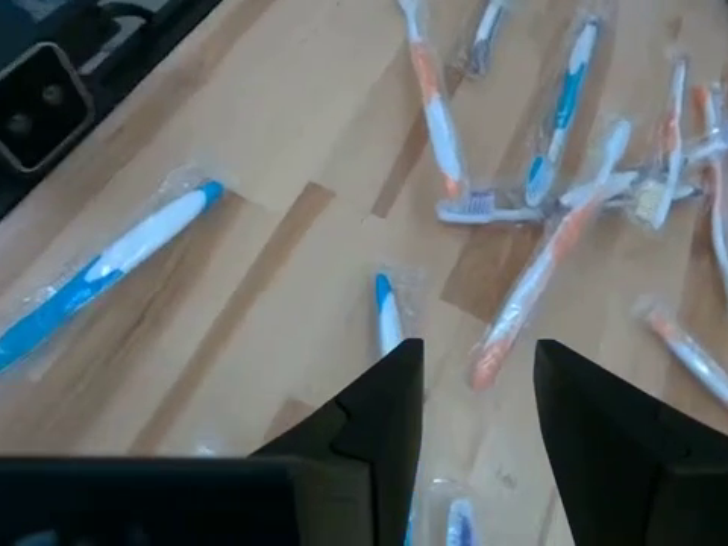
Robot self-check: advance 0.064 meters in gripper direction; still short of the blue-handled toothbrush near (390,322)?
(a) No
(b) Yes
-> (b) Yes
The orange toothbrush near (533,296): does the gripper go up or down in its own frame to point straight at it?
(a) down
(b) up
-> (a) down
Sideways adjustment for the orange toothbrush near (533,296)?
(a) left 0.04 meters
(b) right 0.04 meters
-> (b) right 0.04 meters
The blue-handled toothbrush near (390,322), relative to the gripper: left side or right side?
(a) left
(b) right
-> (a) left
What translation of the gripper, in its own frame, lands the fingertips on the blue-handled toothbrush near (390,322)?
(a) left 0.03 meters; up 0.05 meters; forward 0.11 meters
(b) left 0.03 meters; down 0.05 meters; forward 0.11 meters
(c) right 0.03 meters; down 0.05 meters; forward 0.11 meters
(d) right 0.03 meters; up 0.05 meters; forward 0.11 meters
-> (b) left 0.03 meters; down 0.05 meters; forward 0.11 meters
